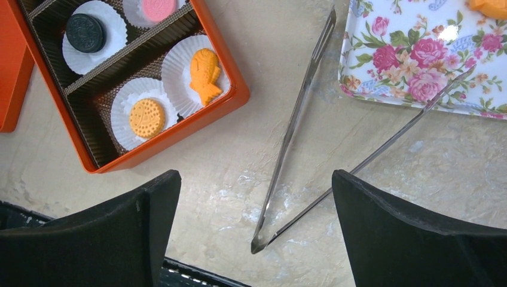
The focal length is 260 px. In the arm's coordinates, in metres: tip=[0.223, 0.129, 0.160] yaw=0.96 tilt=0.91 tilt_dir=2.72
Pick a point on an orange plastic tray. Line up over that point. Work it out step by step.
Orange plastic tray: pixel (237, 97)
Where the gripper would land: (288, 159)
Offset right in the image: about -0.047 m
Offset up in the image: about 0.065 m
Image right, in the arm's axes = (cos(yaw), sin(yaw)) = (cos(0.96), sin(0.96)) = (0.574, 0.819)
Image up, in the arm's axes = (-sin(yaw), cos(yaw)) = (-0.819, 0.574)
Move = offset right * image right + offset up * image up = -0.047 * (0.574, 0.819) + 0.065 * (-0.819, 0.574) = (-0.080, -0.001) m
New position = tip + move = (0.223, 0.129) + (-0.080, -0.001) = (0.143, 0.128) m
Distance to move = sqrt((-0.080)^2 + (-0.001)^2) = 0.080 m
Lined up to begin with (within 0.02 m)? 0.080 >= 0.02, so no
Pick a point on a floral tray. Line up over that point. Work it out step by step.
Floral tray: pixel (416, 41)
Where the gripper would land: (288, 159)
Offset right in the image: about 0.130 m
Offset up in the image: about 0.121 m
Image right, in the arm's axes = (cos(yaw), sin(yaw)) = (cos(0.96), sin(0.96)) = (0.574, 0.819)
Image up, in the arm's axes = (-sin(yaw), cos(yaw)) = (-0.819, 0.574)
Move = offset right * image right + offset up * image up = 0.130 * (0.574, 0.819) + 0.121 * (-0.819, 0.574) = (-0.024, 0.176) m
New position = tip + move = (0.223, 0.129) + (-0.024, 0.176) = (0.199, 0.305) m
Distance to move = sqrt((-0.024)^2 + 0.176^2) = 0.178 m
Lined up to begin with (within 0.02 m)? 0.178 >= 0.02, so no
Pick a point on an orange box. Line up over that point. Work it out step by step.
Orange box: pixel (101, 161)
Where the gripper would land: (288, 159)
Offset right in the image: about -0.216 m
Offset up in the image: about -0.004 m
Image right, in the arm's axes = (cos(yaw), sin(yaw)) = (cos(0.96), sin(0.96)) = (0.574, 0.819)
Image up, in the arm's axes = (-sin(yaw), cos(yaw)) = (-0.819, 0.574)
Move = offset right * image right + offset up * image up = -0.216 * (0.574, 0.819) + (-0.004) * (-0.819, 0.574) = (-0.121, -0.179) m
New position = tip + move = (0.223, 0.129) + (-0.121, -0.179) = (0.102, -0.050) m
Distance to move = sqrt((-0.121)^2 + (-0.179)^2) = 0.216 m
Lined up to begin with (within 0.02 m)? 0.216 >= 0.02, so no
